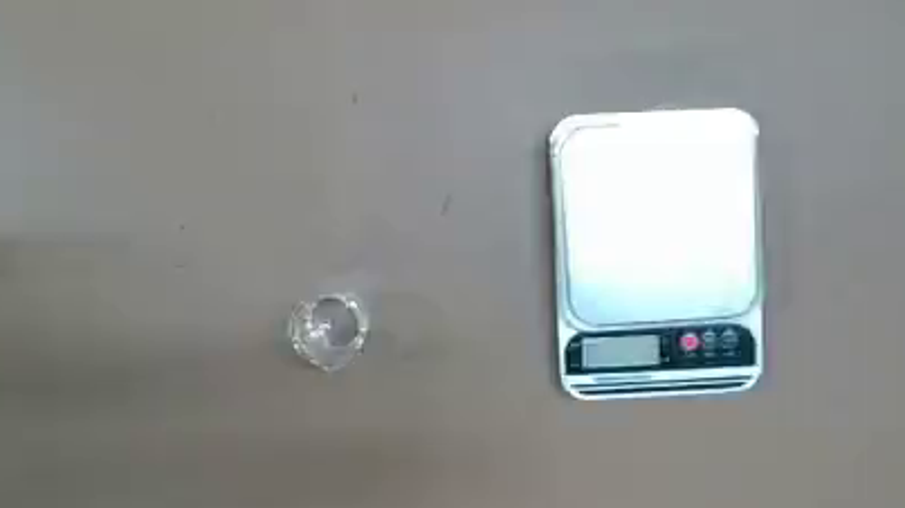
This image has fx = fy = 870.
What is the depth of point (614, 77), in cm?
62.5
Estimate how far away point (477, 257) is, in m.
0.636
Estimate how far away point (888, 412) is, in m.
0.650
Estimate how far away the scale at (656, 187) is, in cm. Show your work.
Actual size ≈ 20.1 cm
Edge pixels: (653, 111), (662, 394)
Size in pixels = sqrt((662 - 653)^2 + (394 - 111)^2) = 283 px
Depth = focal length * actual size / size in pixels = 870 * 20.1 / 283 = 61.8 cm
